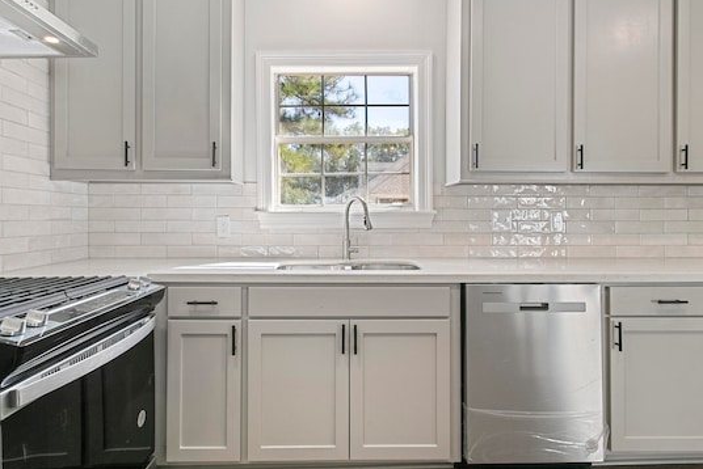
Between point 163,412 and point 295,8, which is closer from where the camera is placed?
point 163,412

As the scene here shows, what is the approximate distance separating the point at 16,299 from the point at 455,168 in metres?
1.91

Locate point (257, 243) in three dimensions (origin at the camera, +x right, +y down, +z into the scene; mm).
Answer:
(-520, 47, 2733)

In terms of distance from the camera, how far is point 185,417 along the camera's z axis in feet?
6.75

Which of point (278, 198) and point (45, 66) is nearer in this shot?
point (45, 66)

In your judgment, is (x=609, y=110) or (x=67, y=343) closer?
(x=67, y=343)

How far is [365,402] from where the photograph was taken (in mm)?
2078

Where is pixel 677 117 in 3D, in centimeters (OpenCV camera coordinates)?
(158, -57, 241)

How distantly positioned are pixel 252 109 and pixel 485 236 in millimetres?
1479

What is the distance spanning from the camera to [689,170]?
2.42 meters

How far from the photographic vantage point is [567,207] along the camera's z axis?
9.11 feet

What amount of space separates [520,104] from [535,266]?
2.58ft

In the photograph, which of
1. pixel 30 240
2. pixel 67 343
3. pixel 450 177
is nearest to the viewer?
pixel 67 343

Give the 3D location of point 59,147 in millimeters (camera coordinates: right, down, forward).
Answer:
(-1391, -416, 2338)

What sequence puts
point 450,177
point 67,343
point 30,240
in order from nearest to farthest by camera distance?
1. point 67,343
2. point 30,240
3. point 450,177

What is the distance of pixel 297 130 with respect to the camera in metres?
2.86

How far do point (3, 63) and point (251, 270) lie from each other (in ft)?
4.37

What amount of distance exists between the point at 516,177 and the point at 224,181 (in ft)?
4.68

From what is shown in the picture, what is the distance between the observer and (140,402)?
5.72ft

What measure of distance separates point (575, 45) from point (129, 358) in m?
2.38

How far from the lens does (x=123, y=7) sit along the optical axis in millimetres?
2339

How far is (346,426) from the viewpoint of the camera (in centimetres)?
207

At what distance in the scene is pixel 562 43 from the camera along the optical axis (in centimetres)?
240
